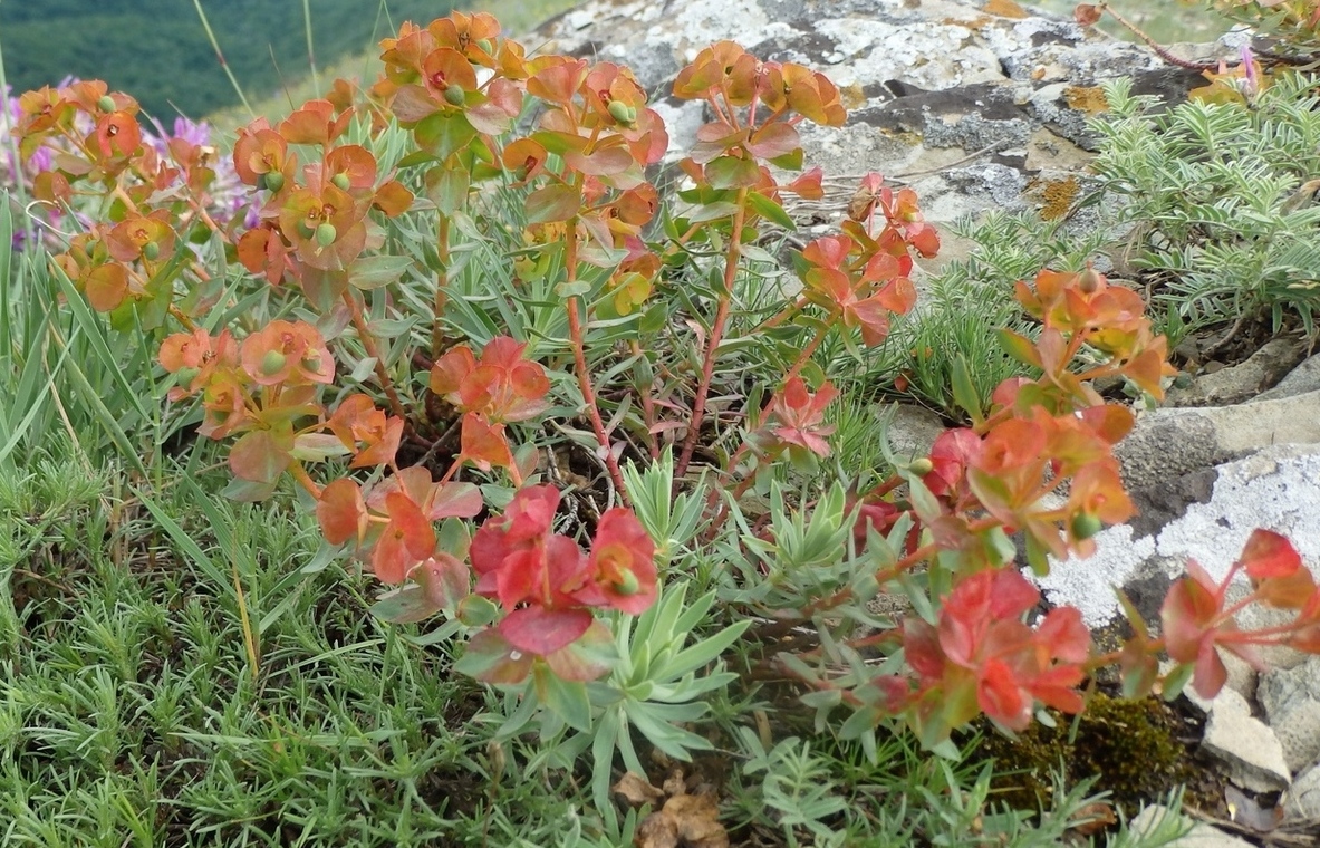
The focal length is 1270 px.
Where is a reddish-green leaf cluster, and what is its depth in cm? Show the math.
Location: (556, 584)
Opposite edges: (481, 675), (628, 510)
Apparent size = √((628 − 481)² + (675 − 510)²) = 221 px
Actual size ≈ 6.2 cm
Depth = focal length × actual size / apparent size = 1270 × 6.2 / 221 = 35.6 cm
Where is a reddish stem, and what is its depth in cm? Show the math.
Location: (714, 333)
Opposite edges: (680, 475), (745, 191)
Apparent size = √((745 − 680)² + (475 − 191)²) = 291 px
Actual size ≈ 12.3 cm
Depth = focal length × actual size / apparent size = 1270 × 12.3 / 291 = 53.7 cm
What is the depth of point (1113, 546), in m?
0.48
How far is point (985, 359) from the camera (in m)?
0.57
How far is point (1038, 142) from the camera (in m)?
0.76
